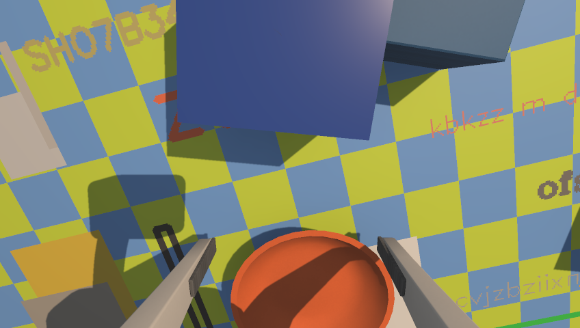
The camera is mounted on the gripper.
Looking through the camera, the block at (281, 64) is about 3 inches away.
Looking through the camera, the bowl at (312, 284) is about 6 inches away.
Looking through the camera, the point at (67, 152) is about 5 inches away.
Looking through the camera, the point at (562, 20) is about 5 inches away.
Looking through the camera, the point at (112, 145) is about 5 inches away.
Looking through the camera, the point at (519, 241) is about 6 inches away.
